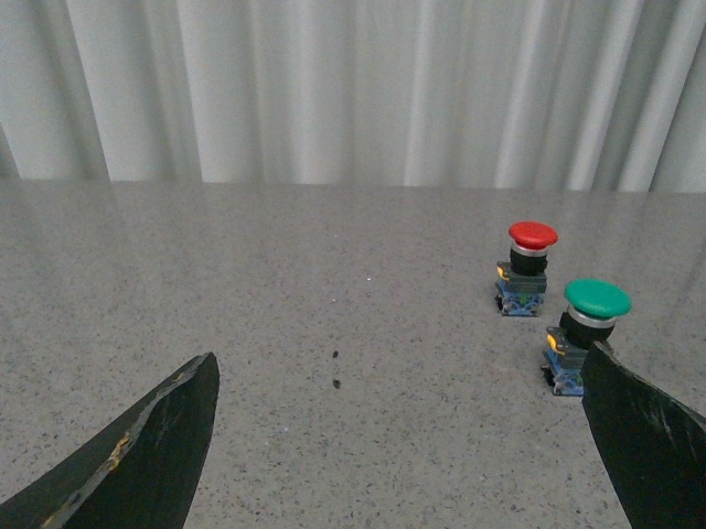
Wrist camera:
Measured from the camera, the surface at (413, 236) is 20.5 inches away.
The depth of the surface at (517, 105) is 24.6 inches.
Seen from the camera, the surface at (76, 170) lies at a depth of 27.8 inches.
